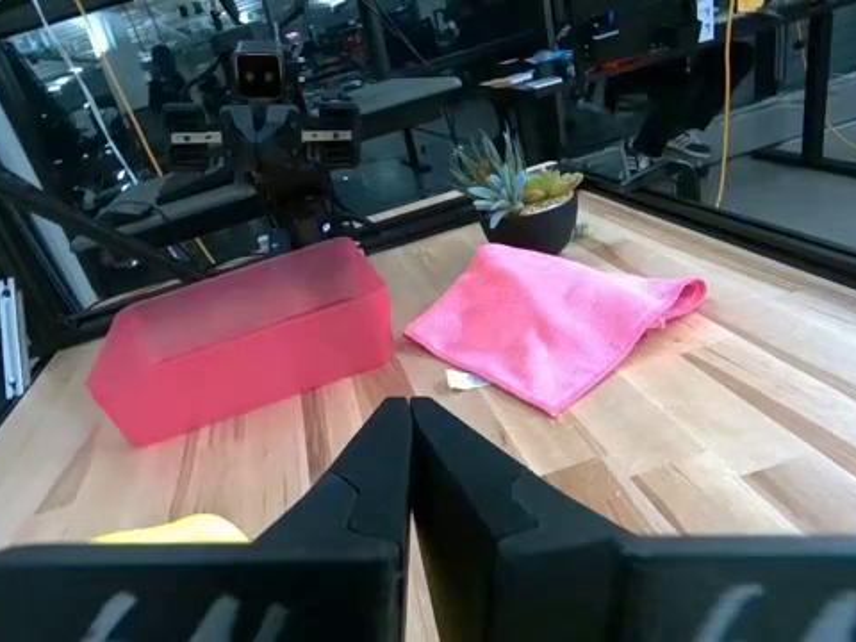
> Based on this wrist cam shot, is the hot pink towel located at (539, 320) left of where the TCP is now?
No
> I want to know how far the hot pink towel is from the camera. (in centimeters)
45.3
